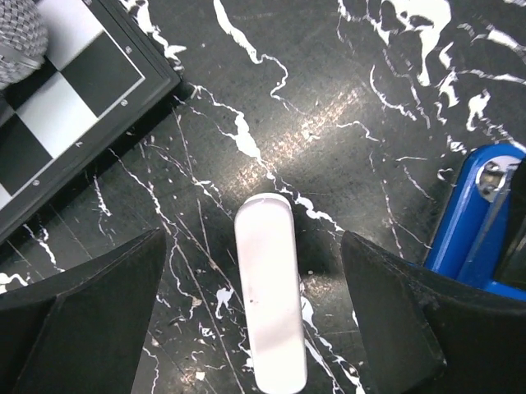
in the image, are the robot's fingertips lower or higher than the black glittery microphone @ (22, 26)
The robot's fingertips are lower in the image.
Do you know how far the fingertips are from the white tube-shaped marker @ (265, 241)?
Around 6 mm to the white tube-shaped marker @ (265, 241).
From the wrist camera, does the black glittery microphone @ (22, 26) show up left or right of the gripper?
The answer is left.
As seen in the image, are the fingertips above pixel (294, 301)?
Yes.
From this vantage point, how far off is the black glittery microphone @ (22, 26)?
150 mm.
